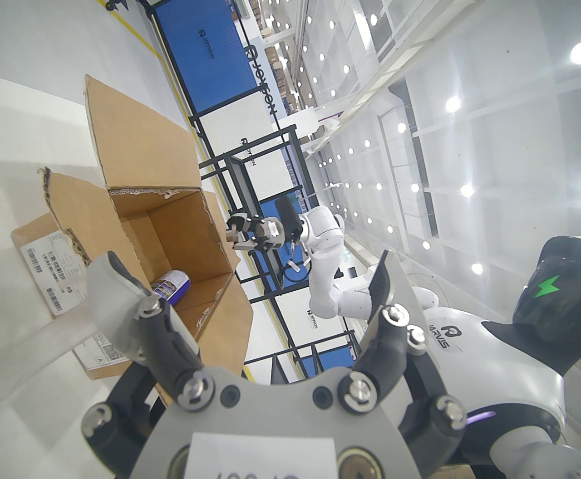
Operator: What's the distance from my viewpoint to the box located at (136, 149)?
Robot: about 0.9 ft
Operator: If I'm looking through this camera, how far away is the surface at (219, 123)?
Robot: about 9.7 ft
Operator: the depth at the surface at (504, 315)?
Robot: about 13.1 ft
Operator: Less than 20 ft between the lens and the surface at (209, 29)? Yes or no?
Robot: yes
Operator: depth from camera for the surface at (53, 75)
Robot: about 3.5 ft
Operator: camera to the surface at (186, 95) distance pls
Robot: about 9.4 ft
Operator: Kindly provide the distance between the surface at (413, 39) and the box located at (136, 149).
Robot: about 16.7 ft
